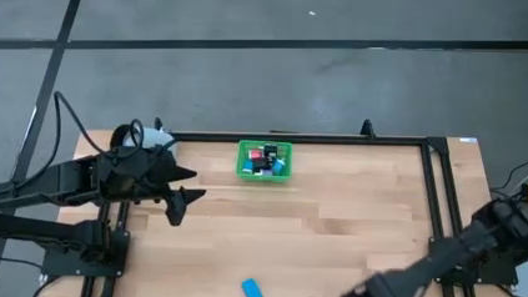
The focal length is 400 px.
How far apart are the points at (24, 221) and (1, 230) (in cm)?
4.7
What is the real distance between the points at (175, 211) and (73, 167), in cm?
18.9
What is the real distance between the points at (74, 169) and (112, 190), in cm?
7.2
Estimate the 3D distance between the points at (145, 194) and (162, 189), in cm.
3.5
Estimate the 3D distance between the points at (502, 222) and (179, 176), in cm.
62.1
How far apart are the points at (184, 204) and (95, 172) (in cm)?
16.2
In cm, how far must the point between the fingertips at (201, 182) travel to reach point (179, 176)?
4.9
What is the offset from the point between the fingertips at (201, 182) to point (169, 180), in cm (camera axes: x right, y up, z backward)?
-6.8, 0.5, 0.6
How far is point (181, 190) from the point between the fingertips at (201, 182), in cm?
8.3
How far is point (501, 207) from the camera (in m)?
0.671
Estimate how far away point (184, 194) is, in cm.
77.0
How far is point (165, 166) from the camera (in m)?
0.734
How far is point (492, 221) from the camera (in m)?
0.680
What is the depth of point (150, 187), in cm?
75.8
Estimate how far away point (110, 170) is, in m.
0.663
